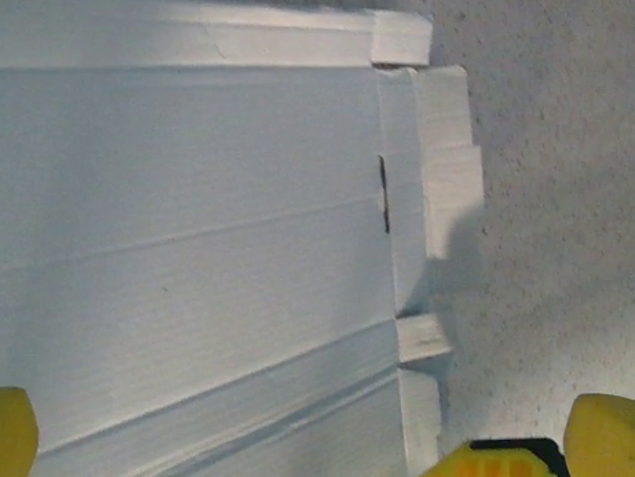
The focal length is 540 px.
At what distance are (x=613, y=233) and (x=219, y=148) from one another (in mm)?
370

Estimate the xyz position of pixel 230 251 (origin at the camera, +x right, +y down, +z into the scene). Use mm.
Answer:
(-37, 5, 225)

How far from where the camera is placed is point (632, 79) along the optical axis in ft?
1.533

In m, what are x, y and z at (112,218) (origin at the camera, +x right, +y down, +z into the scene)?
(-0.076, -0.007, 0.193)

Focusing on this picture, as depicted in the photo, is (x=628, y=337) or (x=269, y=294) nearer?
(x=269, y=294)

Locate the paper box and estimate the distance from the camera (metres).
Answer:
(153, 197), 0.203 metres

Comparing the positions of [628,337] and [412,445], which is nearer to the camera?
[412,445]

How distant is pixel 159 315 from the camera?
20.7 cm

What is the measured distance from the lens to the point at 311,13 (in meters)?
0.247

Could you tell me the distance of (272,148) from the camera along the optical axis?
0.776 ft

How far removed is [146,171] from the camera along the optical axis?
0.659 feet

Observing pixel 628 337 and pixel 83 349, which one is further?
pixel 628 337

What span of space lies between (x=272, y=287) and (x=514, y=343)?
0.665ft

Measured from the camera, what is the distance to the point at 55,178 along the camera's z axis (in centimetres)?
18.0

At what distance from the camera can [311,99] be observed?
0.249 m

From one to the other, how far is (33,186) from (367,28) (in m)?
0.177

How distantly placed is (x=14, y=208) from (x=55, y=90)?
4.3cm

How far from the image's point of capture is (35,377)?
0.588ft
